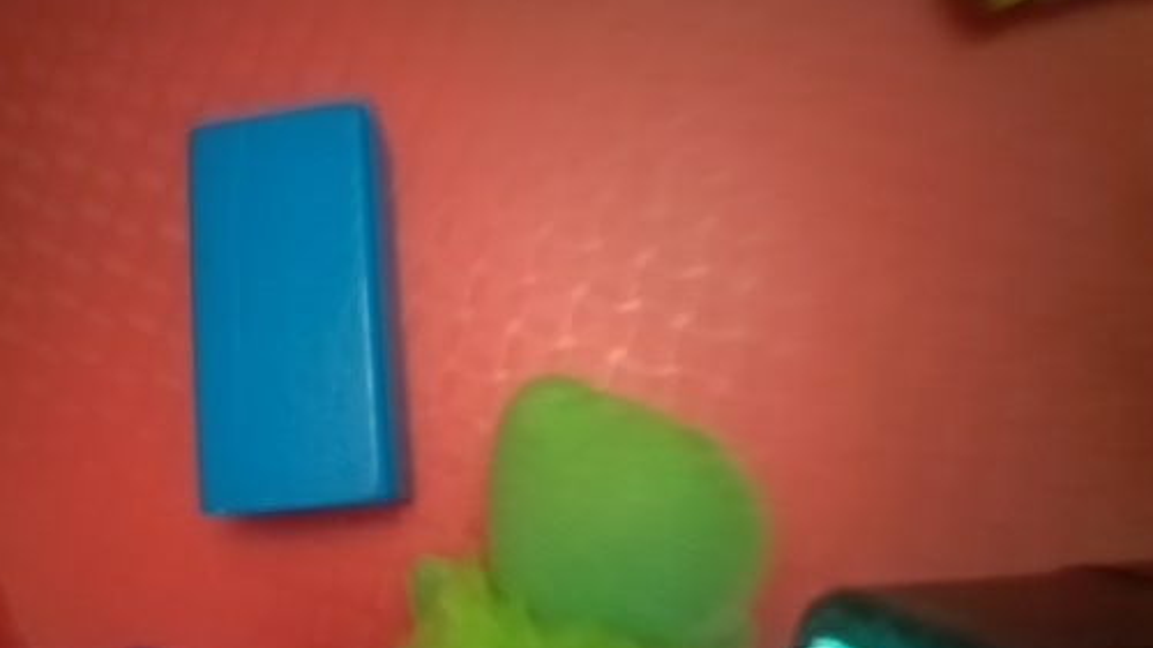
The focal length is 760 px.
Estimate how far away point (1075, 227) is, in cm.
11.7
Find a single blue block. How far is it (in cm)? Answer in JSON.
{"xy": [294, 307], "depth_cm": 11.0}
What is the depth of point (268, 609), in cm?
11.8
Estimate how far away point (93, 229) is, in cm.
12.6
